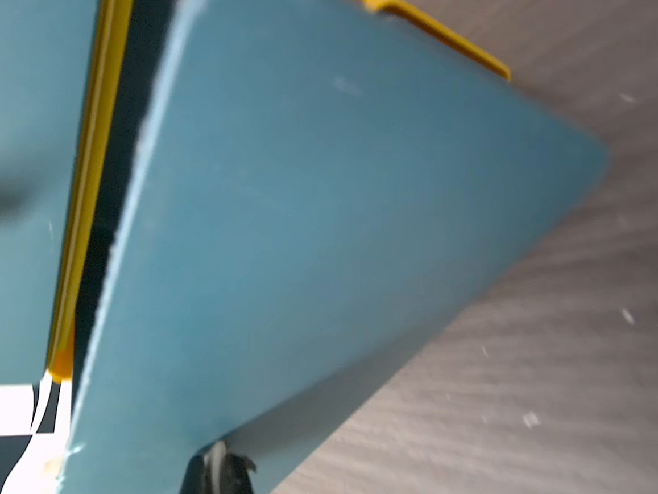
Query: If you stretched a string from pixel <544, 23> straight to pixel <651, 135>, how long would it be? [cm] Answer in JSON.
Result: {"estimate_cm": 5.7}
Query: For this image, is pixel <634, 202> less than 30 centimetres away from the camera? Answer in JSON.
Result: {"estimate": true}
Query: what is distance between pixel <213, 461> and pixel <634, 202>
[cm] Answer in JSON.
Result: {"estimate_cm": 14.2}
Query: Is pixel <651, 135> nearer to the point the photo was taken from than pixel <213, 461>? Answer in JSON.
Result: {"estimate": false}
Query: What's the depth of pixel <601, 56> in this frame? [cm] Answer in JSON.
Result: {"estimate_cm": 15.6}
